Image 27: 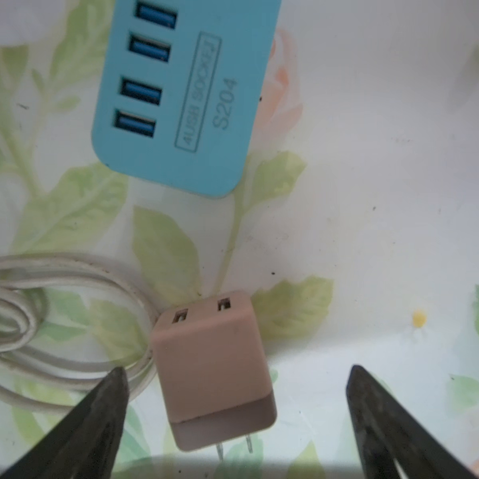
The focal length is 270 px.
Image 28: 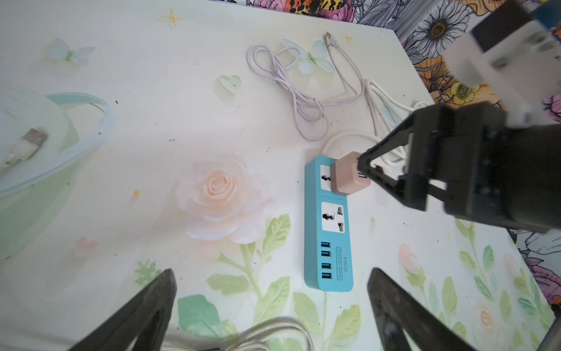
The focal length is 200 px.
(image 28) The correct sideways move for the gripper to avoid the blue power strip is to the left.
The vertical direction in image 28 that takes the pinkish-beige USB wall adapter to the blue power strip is down.
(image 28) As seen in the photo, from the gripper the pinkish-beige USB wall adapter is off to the right.
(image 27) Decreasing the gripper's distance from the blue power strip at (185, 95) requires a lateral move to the left.
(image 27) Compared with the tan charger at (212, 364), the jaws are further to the right in the image.
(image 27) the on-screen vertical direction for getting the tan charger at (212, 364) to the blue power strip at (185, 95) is up
